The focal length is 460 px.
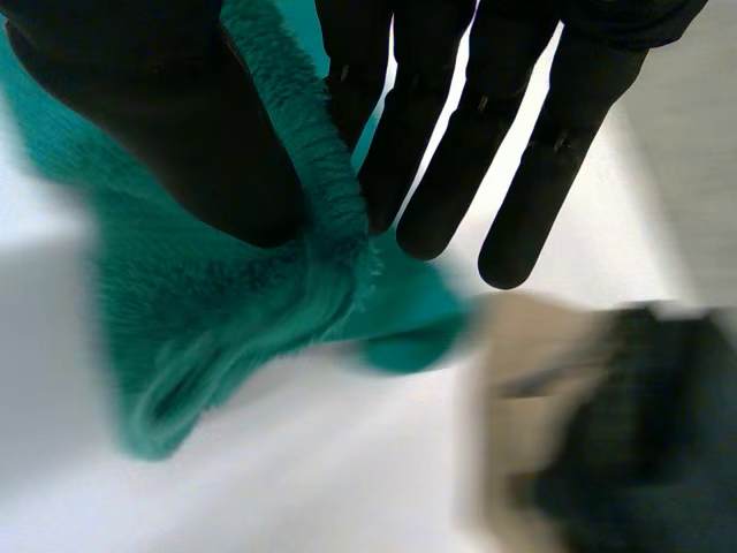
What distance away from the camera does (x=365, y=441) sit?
0.810 ft

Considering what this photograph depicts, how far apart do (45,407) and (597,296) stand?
466 millimetres

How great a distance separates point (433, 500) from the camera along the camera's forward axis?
0.264 m

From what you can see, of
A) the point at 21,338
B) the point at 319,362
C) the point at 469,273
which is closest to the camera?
the point at 21,338

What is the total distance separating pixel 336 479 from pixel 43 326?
0.500 feet

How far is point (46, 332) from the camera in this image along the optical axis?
171mm

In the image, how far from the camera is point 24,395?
0.168 metres

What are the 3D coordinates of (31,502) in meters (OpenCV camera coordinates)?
(-0.124, 0.086, 0.167)

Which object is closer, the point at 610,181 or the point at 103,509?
the point at 103,509

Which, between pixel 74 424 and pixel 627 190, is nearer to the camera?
pixel 74 424

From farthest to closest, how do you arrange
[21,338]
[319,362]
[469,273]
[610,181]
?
[610,181] > [469,273] > [319,362] > [21,338]

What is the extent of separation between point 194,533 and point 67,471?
5.8 cm

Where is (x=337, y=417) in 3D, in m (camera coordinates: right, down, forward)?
(-0.014, 0.077, 0.240)

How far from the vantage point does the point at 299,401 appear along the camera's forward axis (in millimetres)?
228

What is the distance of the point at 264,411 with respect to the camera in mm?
218

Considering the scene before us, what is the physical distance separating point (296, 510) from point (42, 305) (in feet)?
0.477

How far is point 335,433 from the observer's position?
238mm

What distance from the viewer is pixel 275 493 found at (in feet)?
0.709

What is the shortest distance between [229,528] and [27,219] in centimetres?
15.5

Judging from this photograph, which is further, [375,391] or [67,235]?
[375,391]

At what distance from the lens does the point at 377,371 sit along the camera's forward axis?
25.7 centimetres

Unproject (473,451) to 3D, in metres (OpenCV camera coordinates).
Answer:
(0.069, 0.112, 0.284)

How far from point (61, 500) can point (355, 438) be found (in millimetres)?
132
